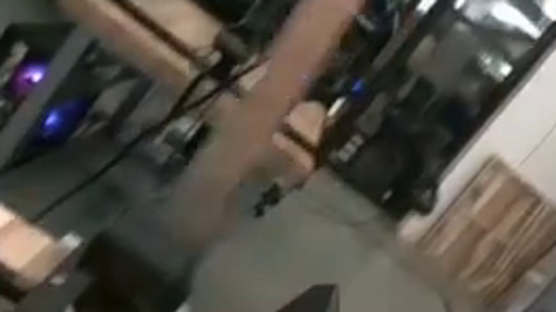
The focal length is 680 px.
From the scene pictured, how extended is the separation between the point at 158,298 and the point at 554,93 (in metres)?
4.486

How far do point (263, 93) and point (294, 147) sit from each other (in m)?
1.331

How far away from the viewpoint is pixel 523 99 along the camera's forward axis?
461.4 centimetres

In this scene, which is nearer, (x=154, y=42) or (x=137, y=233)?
(x=137, y=233)

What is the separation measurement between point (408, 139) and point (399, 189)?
0.308 metres

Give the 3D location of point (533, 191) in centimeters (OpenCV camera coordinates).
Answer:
(184.2, 25.1, 466.6)

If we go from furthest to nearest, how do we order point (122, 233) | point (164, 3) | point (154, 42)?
point (164, 3) → point (154, 42) → point (122, 233)

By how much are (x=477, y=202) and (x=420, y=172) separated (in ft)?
10.389

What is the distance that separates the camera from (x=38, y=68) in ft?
8.117

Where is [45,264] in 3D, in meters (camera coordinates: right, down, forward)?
(-0.229, 0.112, 0.735)

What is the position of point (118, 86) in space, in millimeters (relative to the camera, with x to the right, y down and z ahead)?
(-617, -272, 2917)

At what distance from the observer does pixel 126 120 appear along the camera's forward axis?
3.155 meters

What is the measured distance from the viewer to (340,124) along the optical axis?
2.412m

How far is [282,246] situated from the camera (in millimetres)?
3687

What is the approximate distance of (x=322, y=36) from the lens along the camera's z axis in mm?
621

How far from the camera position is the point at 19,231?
76.4 cm

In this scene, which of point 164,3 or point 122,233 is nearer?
point 122,233

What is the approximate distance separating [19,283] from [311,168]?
1269 millimetres

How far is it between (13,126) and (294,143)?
0.745 metres

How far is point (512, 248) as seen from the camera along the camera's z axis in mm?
4801

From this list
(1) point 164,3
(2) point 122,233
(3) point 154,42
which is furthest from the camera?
(1) point 164,3

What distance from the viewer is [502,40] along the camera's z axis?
462.8 cm
